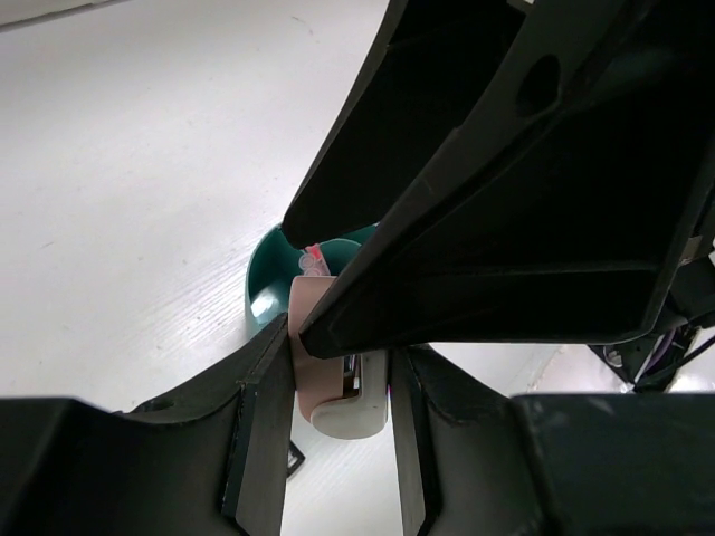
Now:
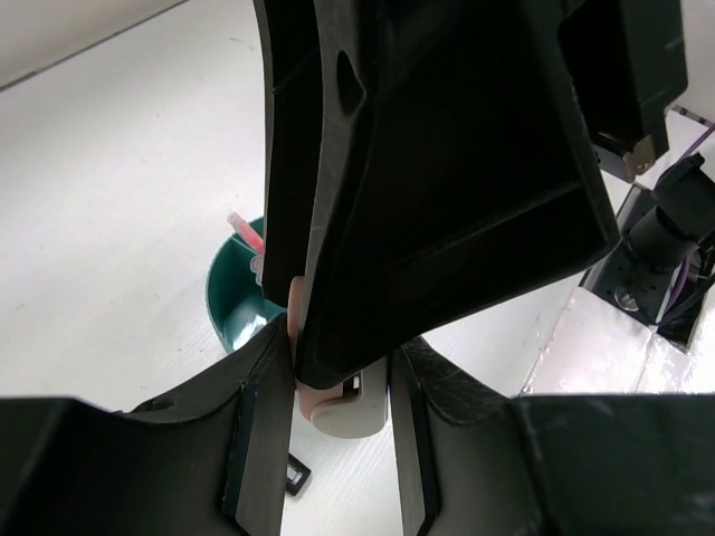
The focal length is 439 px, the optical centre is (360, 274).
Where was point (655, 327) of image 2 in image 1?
[632, 386]
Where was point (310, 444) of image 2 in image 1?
[307, 433]
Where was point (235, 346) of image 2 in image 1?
[254, 326]
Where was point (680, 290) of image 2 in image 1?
[660, 356]
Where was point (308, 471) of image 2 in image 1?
[303, 457]
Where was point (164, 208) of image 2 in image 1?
[203, 174]
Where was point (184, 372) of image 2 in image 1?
[200, 341]
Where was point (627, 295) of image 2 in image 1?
[614, 351]
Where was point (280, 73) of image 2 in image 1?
moved
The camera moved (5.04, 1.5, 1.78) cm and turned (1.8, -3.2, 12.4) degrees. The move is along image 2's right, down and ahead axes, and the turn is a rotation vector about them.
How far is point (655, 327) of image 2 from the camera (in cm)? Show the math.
Same point in image 1: (632, 386)
Lens distortion: small
Corrected for the turn = (632, 386) rotated by (-1.8, 3.2, -12.4) degrees = (689, 339)
Shift in x = 689 - 655 = 34 px
Pixels from centre = 689 - 360 = 329 px
Depth = (focal length * move right - pixels from centre * move ahead) / shift = (439 * 5.04 - 329 * 1.78) / 34 = (2212.56 - 585.62) / 34 = 1626.94 / 34 = 47.9 cm
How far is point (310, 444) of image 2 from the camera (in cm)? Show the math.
Same point in image 1: (307, 433)
Lens distortion: small
Corrected for the turn = (307, 433) rotated by (-1.8, 3.2, -12.4) degrees = (368, 453)
Shift in x = 368 - 310 = 58 px
Pixels from centre = 368 - 360 = 8 px
Depth = (focal length * move right - pixels from centre * move ahead) / shift = (439 * 5.04 - 8 * 1.78) / 58 = (2212.56 - 14.24) / 58 = 2198.32 / 58 = 37.9 cm
